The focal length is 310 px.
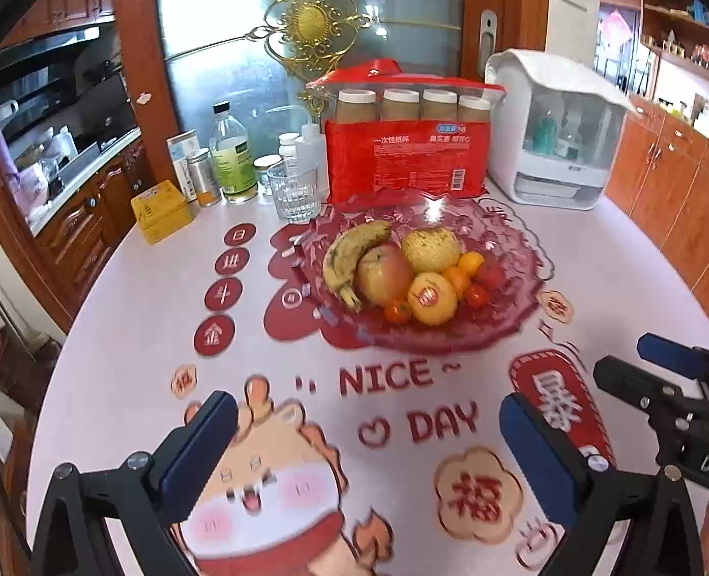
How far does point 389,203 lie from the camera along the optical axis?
0.427 m

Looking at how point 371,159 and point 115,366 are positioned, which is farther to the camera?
point 371,159

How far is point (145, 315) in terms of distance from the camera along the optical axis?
14.83 inches

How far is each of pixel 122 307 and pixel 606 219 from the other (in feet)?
3.094

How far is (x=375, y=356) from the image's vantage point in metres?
0.321

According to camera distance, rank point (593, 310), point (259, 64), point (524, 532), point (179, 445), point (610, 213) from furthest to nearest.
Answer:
point (610, 213) > point (259, 64) > point (593, 310) > point (524, 532) > point (179, 445)

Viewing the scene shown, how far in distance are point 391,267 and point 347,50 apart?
469 millimetres

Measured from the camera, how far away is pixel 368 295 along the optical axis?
1.104ft

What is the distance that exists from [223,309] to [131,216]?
62.48 inches

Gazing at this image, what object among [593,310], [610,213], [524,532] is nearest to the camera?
[524,532]

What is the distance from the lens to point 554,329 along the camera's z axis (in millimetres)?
329

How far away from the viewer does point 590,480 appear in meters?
0.051

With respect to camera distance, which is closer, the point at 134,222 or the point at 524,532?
the point at 524,532

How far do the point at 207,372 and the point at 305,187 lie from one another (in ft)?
1.077

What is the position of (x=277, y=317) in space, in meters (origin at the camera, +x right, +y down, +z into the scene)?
(-0.091, 0.034, 0.364)

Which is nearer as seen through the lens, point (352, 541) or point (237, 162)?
point (352, 541)

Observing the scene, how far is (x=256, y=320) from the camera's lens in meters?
0.362

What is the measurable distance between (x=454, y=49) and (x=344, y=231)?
484mm

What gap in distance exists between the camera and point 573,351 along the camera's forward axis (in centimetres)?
30.4

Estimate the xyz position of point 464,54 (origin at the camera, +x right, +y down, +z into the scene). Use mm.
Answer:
(218, -484, 481)

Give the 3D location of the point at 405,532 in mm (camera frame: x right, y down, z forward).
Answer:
(40, 198, 195)

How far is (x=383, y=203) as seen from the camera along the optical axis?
42.6cm

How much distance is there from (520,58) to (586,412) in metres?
0.514
